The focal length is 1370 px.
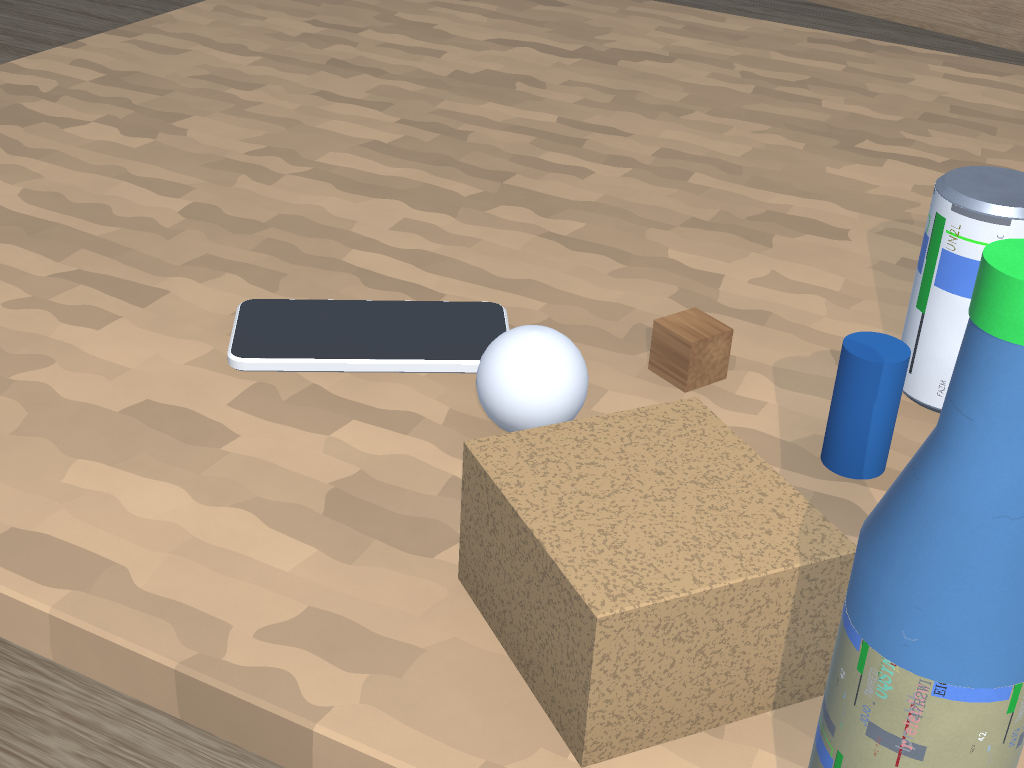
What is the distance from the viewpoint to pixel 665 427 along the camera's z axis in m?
0.578

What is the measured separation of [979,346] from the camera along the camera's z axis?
0.355 metres

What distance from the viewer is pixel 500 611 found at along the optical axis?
1.817 ft

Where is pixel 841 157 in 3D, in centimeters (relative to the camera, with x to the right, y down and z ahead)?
(26.2, -18.0, 109.1)

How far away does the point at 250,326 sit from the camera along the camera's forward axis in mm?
772

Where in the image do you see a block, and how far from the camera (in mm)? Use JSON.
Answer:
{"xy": [690, 349], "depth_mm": 736}

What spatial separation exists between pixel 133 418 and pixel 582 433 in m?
0.255

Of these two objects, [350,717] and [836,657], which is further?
[350,717]

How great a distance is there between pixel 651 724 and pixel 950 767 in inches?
5.32

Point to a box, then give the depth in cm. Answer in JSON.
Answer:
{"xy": [649, 574], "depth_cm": 48.9}

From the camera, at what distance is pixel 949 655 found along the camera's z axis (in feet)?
1.237

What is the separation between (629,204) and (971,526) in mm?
638

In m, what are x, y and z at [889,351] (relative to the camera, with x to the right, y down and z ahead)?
(0.182, -0.016, 0.660)

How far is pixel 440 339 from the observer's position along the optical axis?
0.771m

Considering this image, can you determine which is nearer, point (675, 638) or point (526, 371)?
point (675, 638)

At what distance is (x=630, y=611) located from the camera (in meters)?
0.473

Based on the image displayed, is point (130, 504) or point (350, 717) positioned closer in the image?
point (350, 717)

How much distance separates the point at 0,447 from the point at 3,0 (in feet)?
11.814

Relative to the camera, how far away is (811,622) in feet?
1.698
